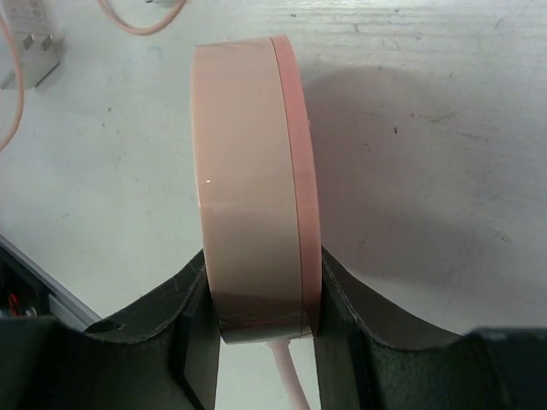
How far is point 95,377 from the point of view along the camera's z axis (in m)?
0.046

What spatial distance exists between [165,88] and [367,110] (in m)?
0.126

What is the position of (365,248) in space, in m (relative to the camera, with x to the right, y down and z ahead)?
(0.039, 0.018, 0.170)

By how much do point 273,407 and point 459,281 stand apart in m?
0.139

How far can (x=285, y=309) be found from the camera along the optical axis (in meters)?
0.102

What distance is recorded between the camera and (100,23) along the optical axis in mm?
255

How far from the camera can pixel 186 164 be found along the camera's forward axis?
0.232m

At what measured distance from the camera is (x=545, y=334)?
0.034m

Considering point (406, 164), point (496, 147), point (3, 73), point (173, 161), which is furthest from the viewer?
point (3, 73)

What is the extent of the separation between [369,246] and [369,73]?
0.070 m

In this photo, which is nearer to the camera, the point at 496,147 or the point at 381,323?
the point at 381,323

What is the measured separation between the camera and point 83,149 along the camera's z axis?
304mm

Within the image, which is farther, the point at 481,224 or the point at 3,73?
the point at 3,73

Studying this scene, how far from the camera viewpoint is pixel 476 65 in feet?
0.426

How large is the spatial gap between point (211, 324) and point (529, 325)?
10.9 centimetres

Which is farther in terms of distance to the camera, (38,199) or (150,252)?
(38,199)

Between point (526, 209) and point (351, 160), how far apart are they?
6.5 centimetres

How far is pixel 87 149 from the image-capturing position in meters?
0.300

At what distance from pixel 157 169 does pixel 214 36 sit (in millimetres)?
92

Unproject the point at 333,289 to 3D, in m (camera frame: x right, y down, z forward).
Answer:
(0.015, 0.021, 0.099)

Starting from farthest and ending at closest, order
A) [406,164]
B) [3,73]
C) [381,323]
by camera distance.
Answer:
[3,73]
[406,164]
[381,323]

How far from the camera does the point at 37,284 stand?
409 mm

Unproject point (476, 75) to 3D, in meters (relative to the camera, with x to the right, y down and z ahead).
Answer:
(0.067, -0.043, 0.131)
